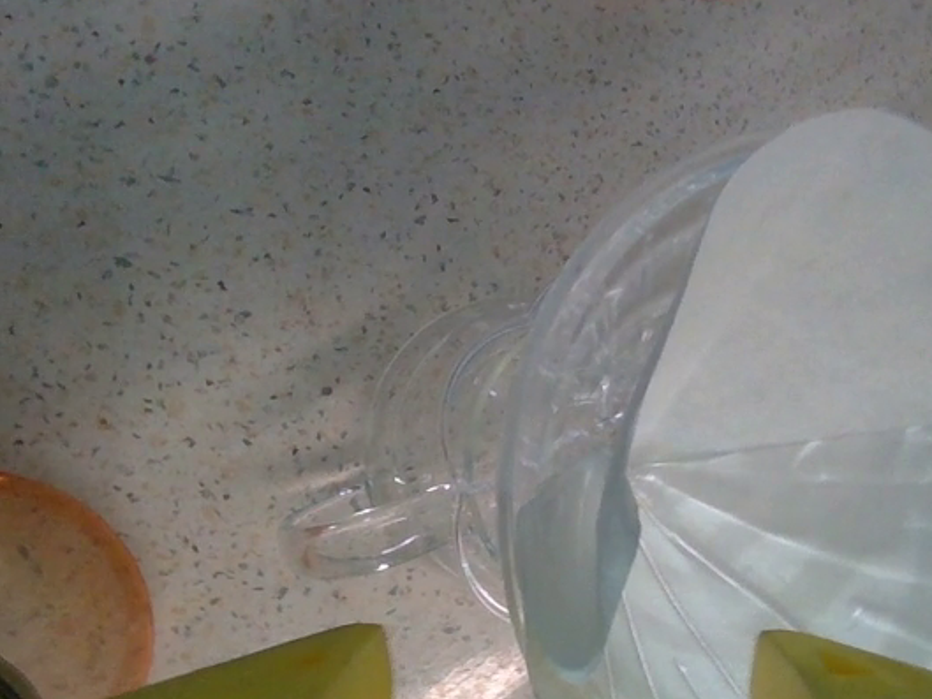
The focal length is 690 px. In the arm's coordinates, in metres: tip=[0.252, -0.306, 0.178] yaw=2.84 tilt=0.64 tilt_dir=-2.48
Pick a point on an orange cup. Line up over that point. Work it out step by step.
Orange cup: pixel (59, 599)
Going straight down, the gripper lands at: (393, 524)
Error right in the picture ≈ -0.101 m
Error up in the picture ≈ -0.018 m
Picture right, in the arm's axes = (cos(yaw), sin(yaw)) = (cos(2.84), sin(2.84)) = (-0.955, 0.297)
Picture up, in the arm's axes = (-sin(yaw), cos(yaw)) = (-0.297, -0.955)
Move = error right * picture right + error up * picture up = -0.101 * (-0.955, 0.297) + (-0.018) * (-0.297, -0.955) = (0.102, -0.013) m
Goal = tip + move = (0.252, -0.306) + (0.102, -0.013) = (0.354, -0.319) m
Distance to move = sqrt(0.102^2 + (-0.013)^2) = 0.103 m
Lined up before moving (within 0.02 m)? 0.103 >= 0.02, so no
